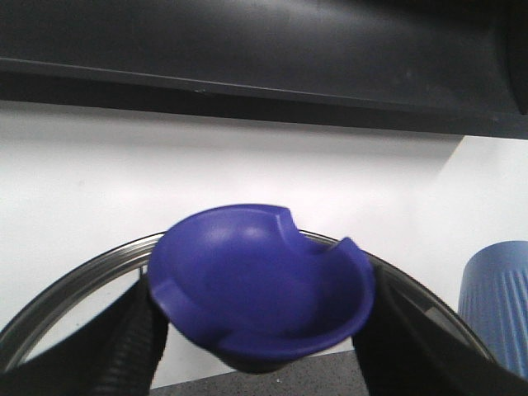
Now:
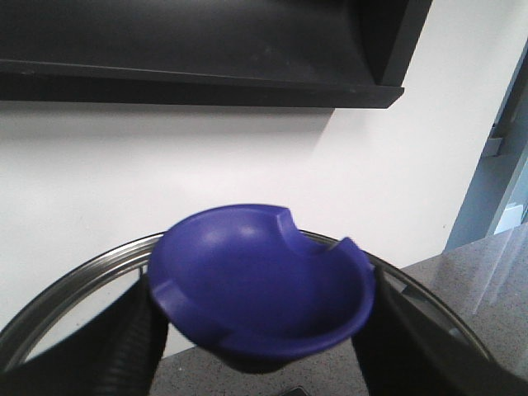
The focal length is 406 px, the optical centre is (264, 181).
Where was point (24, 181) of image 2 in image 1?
[170, 183]
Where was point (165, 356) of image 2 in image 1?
hidden
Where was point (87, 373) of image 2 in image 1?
on the gripper
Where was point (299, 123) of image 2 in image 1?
[424, 148]
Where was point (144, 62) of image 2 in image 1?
[293, 82]
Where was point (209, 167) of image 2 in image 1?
[328, 185]
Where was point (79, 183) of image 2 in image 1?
[213, 189]
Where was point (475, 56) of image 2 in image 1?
out of view
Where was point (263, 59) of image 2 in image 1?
[403, 83]
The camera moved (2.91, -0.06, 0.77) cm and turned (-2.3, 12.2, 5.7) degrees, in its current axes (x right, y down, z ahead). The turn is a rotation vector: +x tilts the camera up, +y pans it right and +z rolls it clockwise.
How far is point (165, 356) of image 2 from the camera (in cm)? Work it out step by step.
Same point in image 1: hidden, so can't triangulate
Estimated depth ≈ 44.3 cm
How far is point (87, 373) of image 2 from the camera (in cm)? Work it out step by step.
Same point in image 1: it moves with the camera, so can't triangulate
Estimated depth ≈ 7.7 cm
